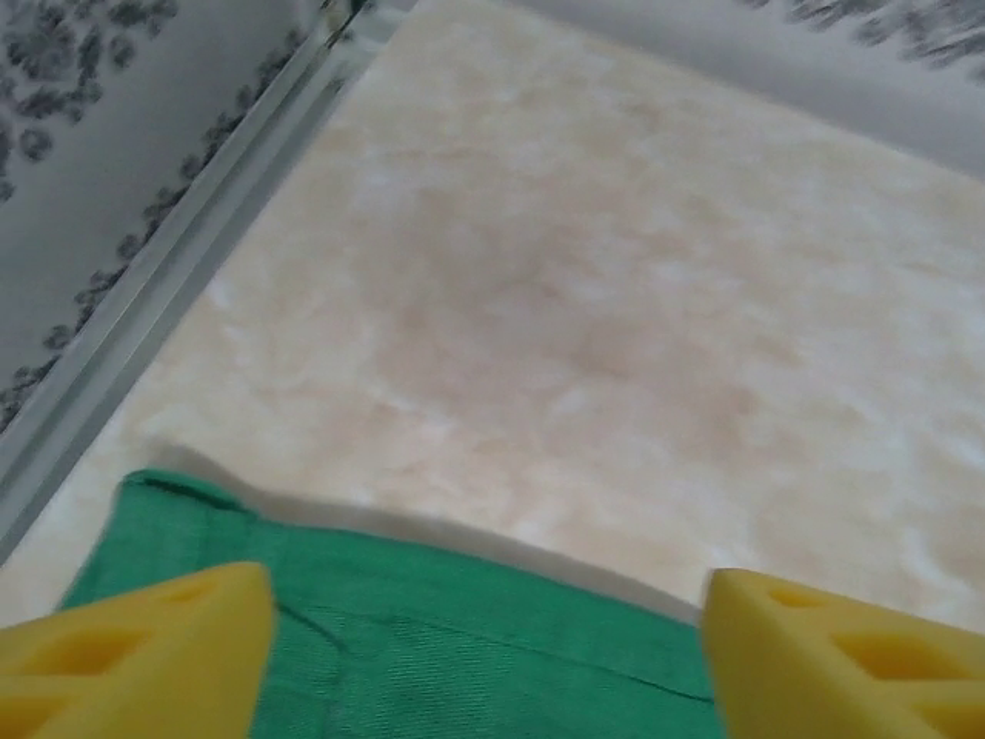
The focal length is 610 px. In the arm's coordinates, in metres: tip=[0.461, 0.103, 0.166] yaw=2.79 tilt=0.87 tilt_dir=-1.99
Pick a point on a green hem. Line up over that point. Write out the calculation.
Green hem: pixel (460, 631)
Where the gripper would land: (455, 622)
Error right in the picture ~ 0.002 m
Error up in the picture ~ -0.003 m
Picture right, in the arm's axes = (cos(yaw), sin(yaw)) = (cos(2.79), sin(2.79)) = (-0.939, 0.344)
Picture up, in the arm's axes = (-sin(yaw), cos(yaw)) = (-0.344, -0.939)
Move = error right * picture right + error up * picture up = 0.002 * (-0.939, 0.344) + (-0.003) * (-0.344, -0.939) = (-0.001, 0.004) m
Goal = tip + move = (0.461, 0.103) + (-0.001, 0.004) = (0.460, 0.107) m
Length of the move = sqrt((-0.001)**2 + 0.004**2) = 0.004 m
Lined up before the move (within 0.02 m)? 0.004 < 0.02, so yes
